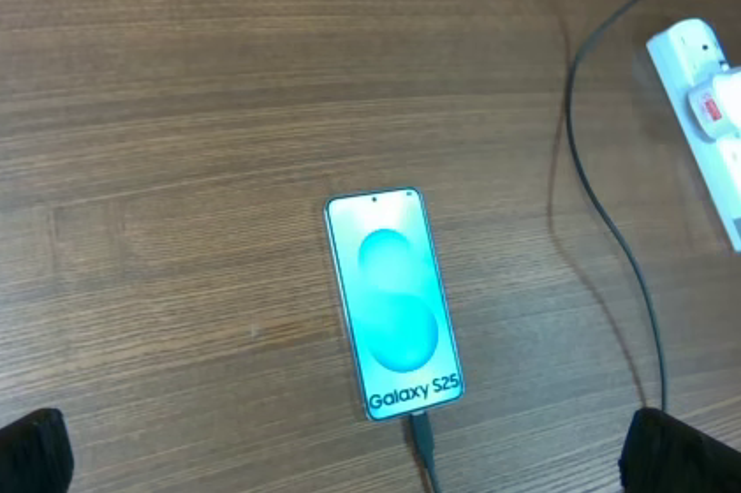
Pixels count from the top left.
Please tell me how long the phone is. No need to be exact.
14 cm
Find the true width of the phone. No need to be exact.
7 cm
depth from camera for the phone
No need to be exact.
38 cm
